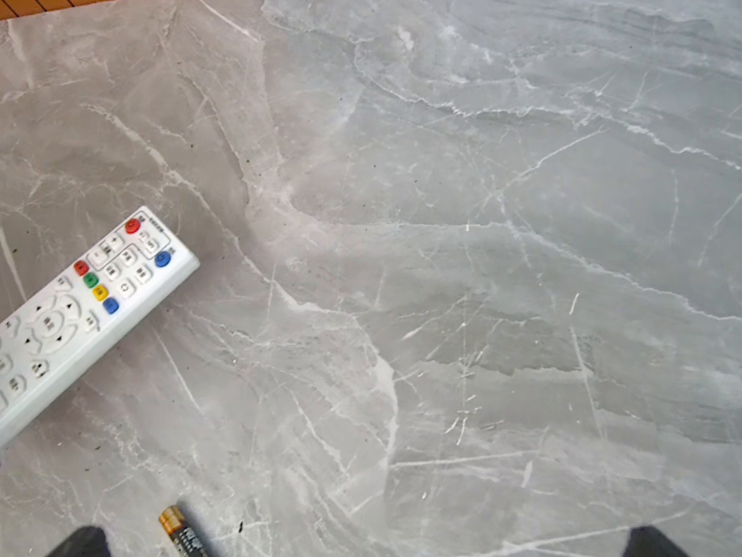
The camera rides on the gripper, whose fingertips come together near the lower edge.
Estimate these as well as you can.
lateral correction for the battery located at column 173, row 520 (cm; count right as positive): -9.9
axial distance tip to the battery located at column 173, row 520 (cm): 11.3
